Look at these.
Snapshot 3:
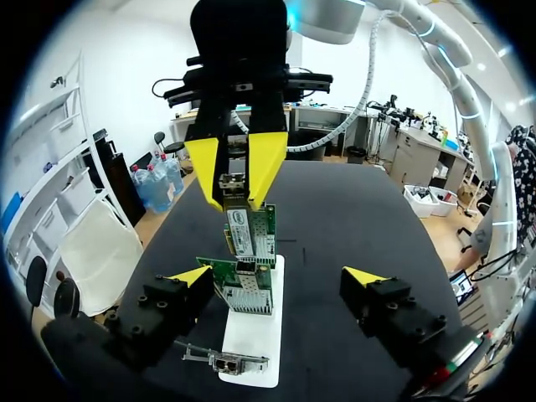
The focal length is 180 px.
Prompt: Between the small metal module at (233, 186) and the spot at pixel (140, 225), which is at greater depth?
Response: The spot at pixel (140, 225).

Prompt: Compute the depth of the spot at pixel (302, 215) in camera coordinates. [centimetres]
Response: 40.4 cm.

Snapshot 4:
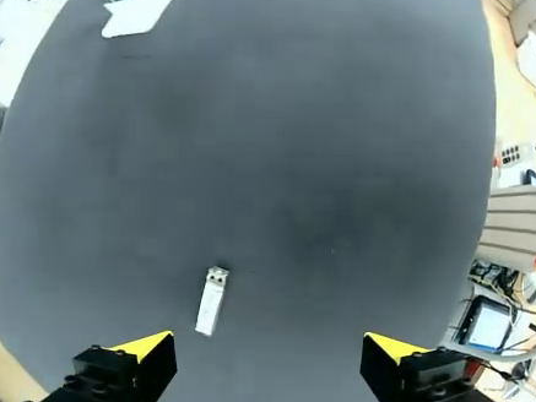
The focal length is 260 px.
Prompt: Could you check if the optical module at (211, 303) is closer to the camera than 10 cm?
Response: No.

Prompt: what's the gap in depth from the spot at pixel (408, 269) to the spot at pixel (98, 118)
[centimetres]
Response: 4.2 cm.

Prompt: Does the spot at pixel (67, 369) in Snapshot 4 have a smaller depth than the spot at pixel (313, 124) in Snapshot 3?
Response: Yes.

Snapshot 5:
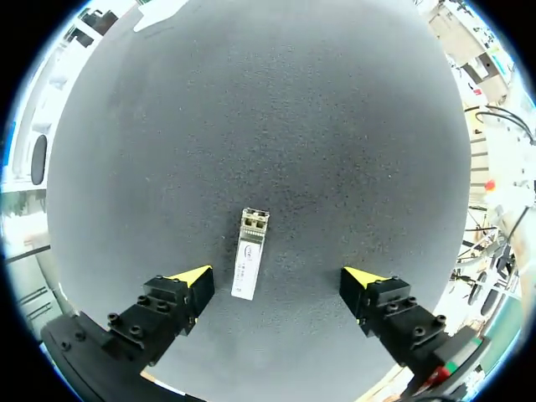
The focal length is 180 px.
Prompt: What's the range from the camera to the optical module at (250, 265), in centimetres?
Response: 9.3 cm.

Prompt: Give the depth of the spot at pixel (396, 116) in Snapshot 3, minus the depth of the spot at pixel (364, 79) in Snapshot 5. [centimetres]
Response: 138.1 cm.

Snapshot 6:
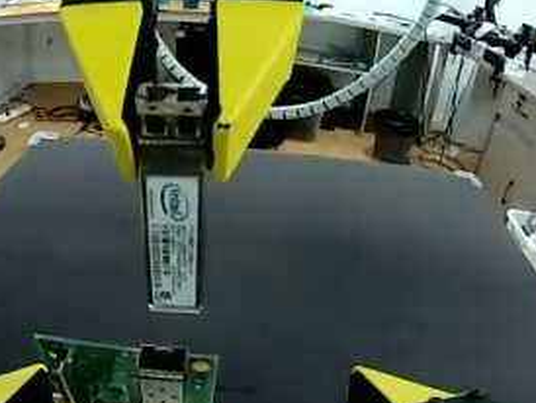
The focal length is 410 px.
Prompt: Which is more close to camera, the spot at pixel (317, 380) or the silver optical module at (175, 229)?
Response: The silver optical module at (175, 229).

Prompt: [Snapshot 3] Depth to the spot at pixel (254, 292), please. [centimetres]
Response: 15.8 cm.

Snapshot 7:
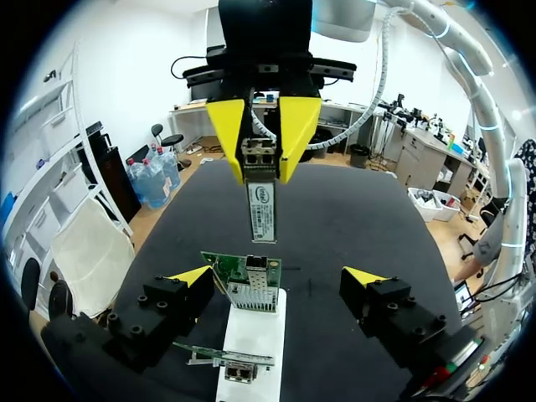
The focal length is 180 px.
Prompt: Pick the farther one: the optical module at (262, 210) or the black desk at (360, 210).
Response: The black desk.

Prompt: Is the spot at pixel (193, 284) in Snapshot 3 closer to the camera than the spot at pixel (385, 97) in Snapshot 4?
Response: Yes.

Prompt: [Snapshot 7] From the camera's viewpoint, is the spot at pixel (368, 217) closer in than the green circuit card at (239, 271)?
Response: No.

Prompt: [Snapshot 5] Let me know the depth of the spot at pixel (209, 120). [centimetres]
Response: 9.6 cm.

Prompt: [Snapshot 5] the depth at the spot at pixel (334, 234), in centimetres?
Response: 9.9 cm.

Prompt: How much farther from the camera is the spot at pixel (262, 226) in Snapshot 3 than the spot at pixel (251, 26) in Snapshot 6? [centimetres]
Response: 10.0 cm.

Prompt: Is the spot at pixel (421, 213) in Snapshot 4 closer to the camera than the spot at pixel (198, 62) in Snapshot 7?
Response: Yes.

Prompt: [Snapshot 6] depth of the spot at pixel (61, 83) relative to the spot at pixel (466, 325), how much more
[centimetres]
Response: 248.6 cm.

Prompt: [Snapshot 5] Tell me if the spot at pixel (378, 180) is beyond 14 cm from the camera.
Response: No.

